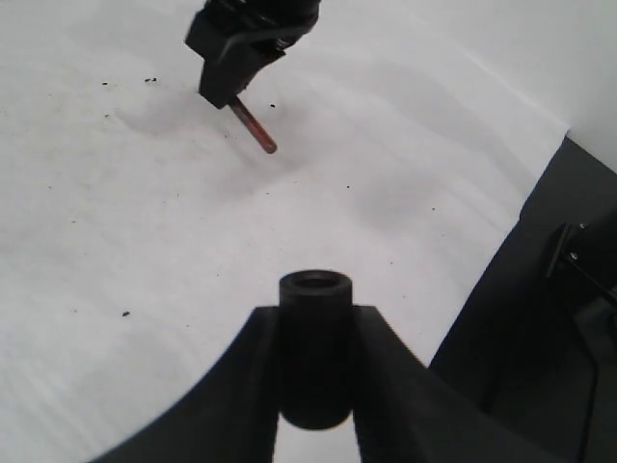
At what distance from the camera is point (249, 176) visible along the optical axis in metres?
0.353

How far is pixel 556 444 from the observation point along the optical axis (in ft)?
0.984

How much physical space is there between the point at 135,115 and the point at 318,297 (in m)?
0.287

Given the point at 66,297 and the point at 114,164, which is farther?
the point at 114,164

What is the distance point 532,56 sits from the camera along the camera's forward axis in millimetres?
723

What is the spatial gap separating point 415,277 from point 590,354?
159 mm

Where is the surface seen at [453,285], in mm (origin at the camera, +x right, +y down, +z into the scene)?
(110, 57, 363)

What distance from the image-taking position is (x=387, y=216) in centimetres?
38.9

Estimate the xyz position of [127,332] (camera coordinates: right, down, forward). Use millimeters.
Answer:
(-88, 59, 234)

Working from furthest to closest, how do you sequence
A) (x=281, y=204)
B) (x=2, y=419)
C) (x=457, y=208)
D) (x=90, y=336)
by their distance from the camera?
1. (x=457, y=208)
2. (x=281, y=204)
3. (x=90, y=336)
4. (x=2, y=419)

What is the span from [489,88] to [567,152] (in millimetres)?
144

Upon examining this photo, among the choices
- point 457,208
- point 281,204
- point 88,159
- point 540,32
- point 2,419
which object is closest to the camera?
point 2,419

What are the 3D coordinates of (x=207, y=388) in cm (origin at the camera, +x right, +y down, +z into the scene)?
(-1.7, 3.0, 8.0)

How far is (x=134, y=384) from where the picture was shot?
219 millimetres

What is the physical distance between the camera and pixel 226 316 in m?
0.263

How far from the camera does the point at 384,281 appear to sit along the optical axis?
0.335m

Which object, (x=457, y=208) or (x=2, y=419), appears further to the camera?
(x=457, y=208)

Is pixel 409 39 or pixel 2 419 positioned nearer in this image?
pixel 2 419

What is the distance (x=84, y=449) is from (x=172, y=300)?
0.080 m

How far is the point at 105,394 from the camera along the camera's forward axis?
21.1 centimetres

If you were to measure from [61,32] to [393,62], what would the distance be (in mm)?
401

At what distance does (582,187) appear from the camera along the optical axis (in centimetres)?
60.9

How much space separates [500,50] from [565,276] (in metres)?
0.439
